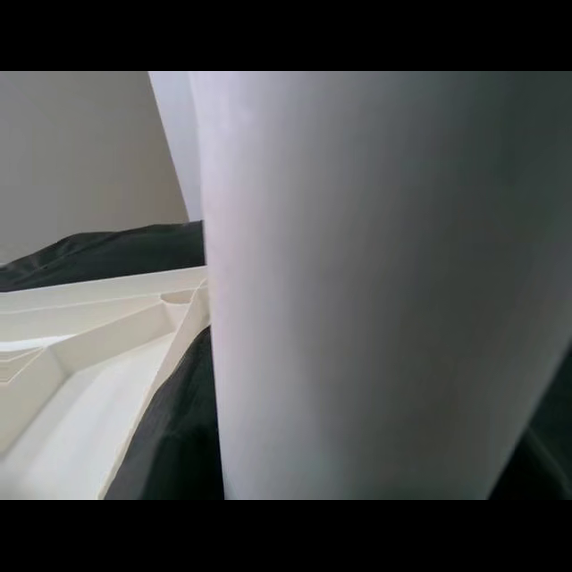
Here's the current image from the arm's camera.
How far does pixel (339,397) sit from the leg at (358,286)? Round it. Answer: 2 centimeters.
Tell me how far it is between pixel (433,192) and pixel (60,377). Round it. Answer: 29 centimeters.
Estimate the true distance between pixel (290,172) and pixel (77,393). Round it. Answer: 26 centimeters.
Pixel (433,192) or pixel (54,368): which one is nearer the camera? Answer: Pixel (433,192).
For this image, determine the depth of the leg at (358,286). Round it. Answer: 5 centimeters.
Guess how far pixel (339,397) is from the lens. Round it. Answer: 5 centimeters.
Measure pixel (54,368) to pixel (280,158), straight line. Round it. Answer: 28 centimeters.
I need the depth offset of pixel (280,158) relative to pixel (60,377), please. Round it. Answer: -21 centimeters.
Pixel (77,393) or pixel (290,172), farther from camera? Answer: Pixel (77,393).
